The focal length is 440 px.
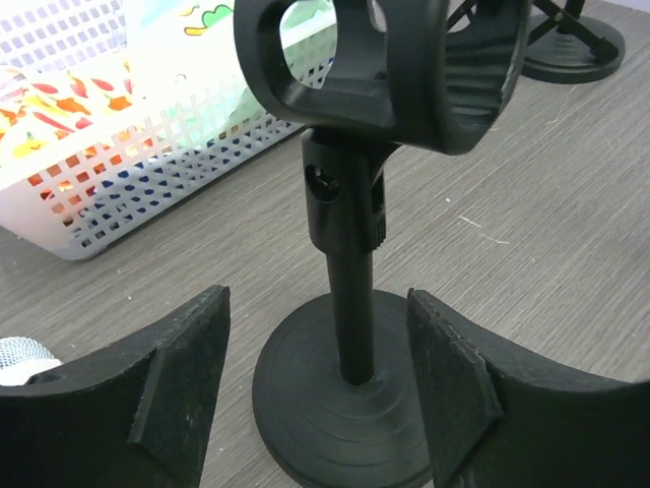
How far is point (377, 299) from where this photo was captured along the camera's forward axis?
25.8 cm

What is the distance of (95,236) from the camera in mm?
297

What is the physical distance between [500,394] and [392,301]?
7.21 inches

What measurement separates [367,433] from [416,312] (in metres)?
0.100

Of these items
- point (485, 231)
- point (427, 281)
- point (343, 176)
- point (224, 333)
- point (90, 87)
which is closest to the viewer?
point (343, 176)

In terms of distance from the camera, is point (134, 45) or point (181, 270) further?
point (134, 45)

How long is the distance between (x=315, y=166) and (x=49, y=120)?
10.76 inches

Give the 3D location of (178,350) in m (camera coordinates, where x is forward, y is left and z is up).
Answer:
(0.097, 0.032, -0.023)

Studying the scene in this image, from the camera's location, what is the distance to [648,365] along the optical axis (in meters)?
0.228

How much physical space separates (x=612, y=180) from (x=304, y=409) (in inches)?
10.77

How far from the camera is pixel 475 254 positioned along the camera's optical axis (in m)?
0.285

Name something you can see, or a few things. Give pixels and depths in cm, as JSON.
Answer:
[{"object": "matte black round-based stand", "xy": [343, 408], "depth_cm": 21.4}]

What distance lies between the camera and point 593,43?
378 millimetres

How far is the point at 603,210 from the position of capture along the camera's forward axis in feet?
0.983

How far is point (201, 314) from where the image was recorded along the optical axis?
0.384 feet

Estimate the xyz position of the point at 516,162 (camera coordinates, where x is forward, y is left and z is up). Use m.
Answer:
(0.339, -0.148, 0.063)

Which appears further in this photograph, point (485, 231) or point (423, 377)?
point (485, 231)

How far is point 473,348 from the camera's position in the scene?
92mm
